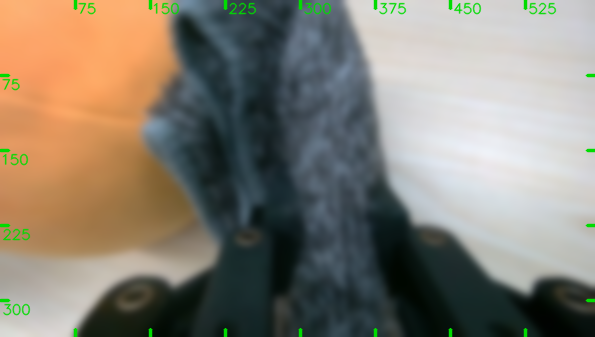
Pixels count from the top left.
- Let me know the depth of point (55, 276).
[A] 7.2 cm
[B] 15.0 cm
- B
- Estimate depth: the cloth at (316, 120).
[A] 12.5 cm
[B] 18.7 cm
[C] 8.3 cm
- C
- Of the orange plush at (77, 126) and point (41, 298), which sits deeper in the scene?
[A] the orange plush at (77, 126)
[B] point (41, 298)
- B
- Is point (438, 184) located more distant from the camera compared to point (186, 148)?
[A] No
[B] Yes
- B
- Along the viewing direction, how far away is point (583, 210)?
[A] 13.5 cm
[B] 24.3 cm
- A
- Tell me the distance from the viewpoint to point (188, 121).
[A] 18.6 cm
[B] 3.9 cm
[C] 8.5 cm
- C
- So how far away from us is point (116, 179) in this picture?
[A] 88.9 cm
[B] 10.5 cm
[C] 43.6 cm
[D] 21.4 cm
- B
